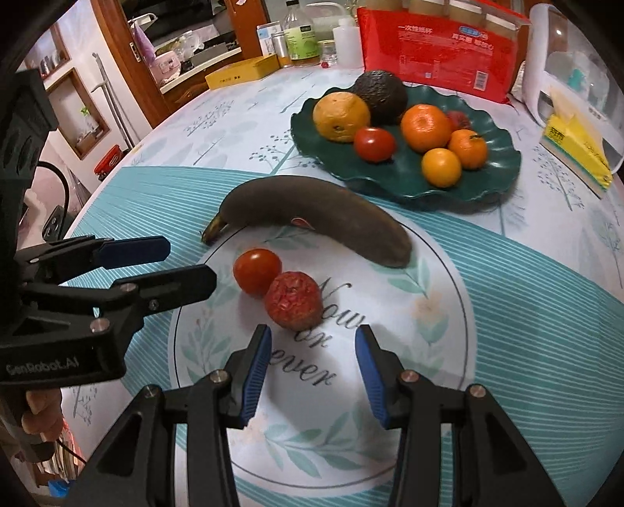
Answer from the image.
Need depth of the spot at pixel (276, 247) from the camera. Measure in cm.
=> 16.8
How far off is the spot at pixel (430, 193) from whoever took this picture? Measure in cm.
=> 13.5
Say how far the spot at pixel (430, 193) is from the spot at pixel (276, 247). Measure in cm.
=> 11.2
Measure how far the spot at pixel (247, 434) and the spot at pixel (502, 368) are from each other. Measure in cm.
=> 15.6
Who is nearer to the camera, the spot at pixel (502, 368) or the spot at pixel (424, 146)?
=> spot at pixel (502, 368)
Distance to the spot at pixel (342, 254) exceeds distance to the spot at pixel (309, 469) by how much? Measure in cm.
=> 6.1
